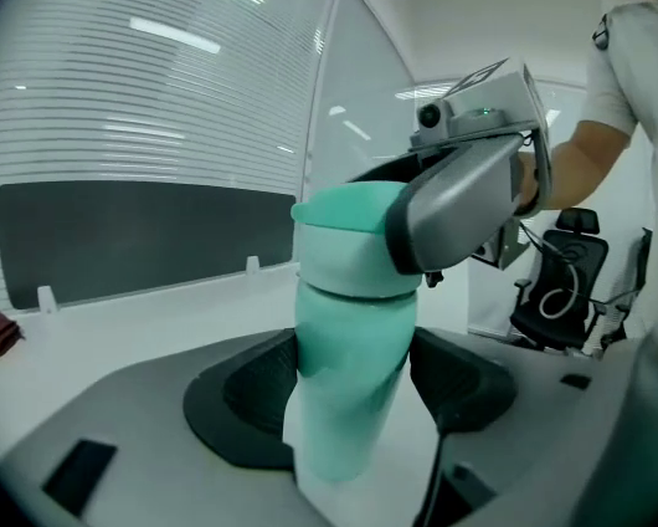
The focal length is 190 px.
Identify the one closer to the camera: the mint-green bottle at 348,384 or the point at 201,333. mint-green bottle at 348,384
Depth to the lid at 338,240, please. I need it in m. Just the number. 0.065
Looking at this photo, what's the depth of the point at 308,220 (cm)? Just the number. 7.1
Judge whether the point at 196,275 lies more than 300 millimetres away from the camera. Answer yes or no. Yes
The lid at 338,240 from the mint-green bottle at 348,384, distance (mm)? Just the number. 63
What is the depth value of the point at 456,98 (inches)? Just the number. 3.3
